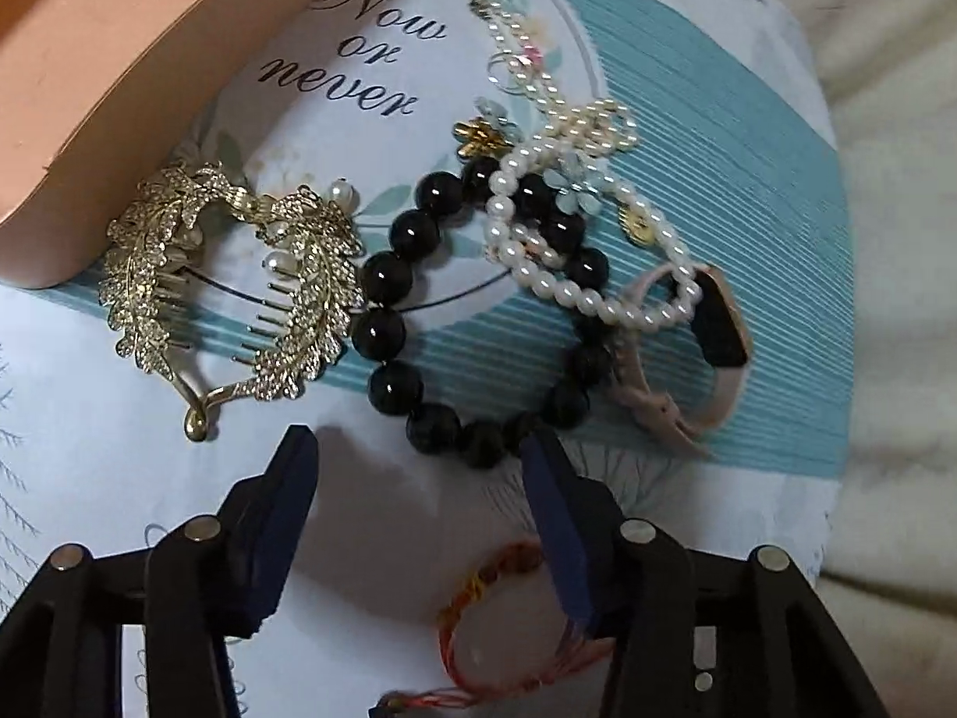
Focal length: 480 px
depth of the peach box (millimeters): 117
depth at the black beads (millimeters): 136
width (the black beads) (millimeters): 15
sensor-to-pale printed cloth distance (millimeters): 107
